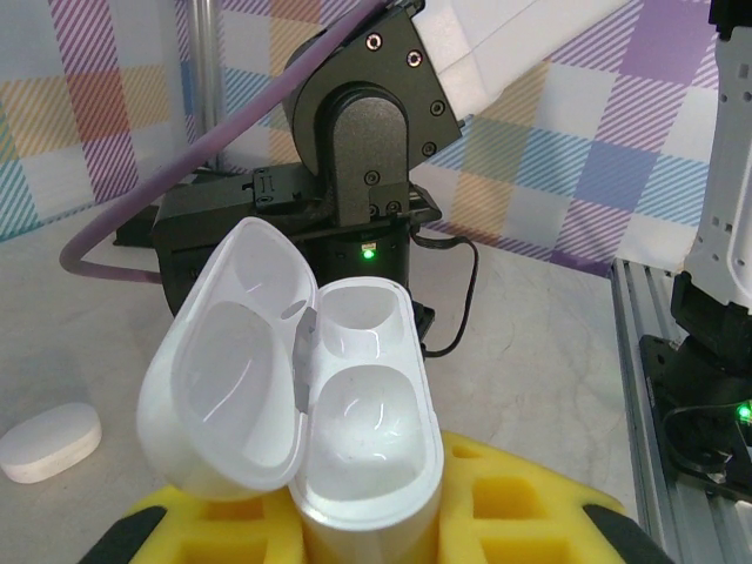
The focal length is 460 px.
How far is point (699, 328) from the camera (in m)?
0.382
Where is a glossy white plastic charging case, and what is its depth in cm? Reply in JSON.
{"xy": [283, 382], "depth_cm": 6.8}
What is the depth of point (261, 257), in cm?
8.6
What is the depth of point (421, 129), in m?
0.191
